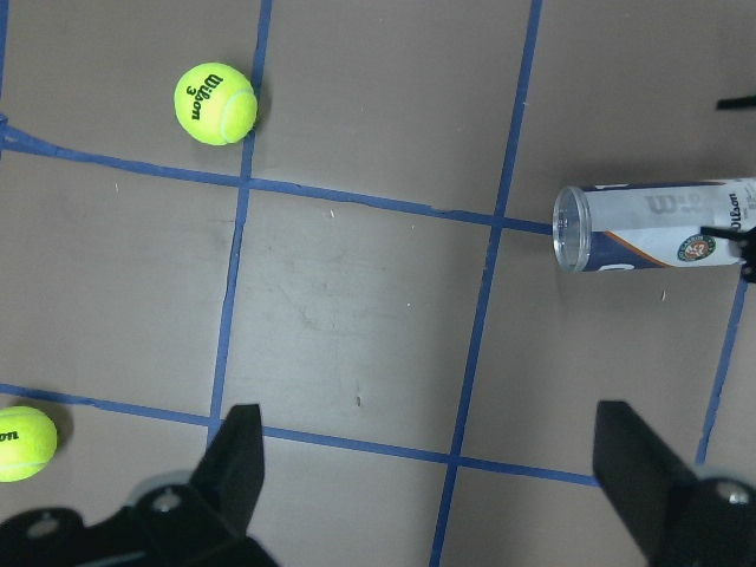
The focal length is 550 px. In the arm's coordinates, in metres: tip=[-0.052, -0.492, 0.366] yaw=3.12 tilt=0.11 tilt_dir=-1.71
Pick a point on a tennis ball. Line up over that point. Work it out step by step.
Tennis ball: at (214, 97)
Going straight down, the gripper lands at: (404, 285)
Error right in the image ≈ -0.149 m
Error up in the image ≈ 0.159 m
Image right, in the arm's axes = (cos(yaw), sin(yaw)) = (cos(3.12), sin(3.12)) = (-1.000, 0.022)
Image up, in the arm's axes = (-sin(yaw), cos(yaw)) = (-0.022, -1.000)
Move = error right × image right + error up × image up = -0.149 × (-1.000, 0.022) + 0.159 × (-0.022, -1.000) = (0.146, -0.162) m
Target = tip + move = (-0.052, -0.492) + (0.146, -0.162) = (0.094, -0.654) m
Length of the move = √(0.146² + (-0.162)²) = 0.218 m
Lined up to begin with (within 0.02 m)? 0.218 ≥ 0.02, so no
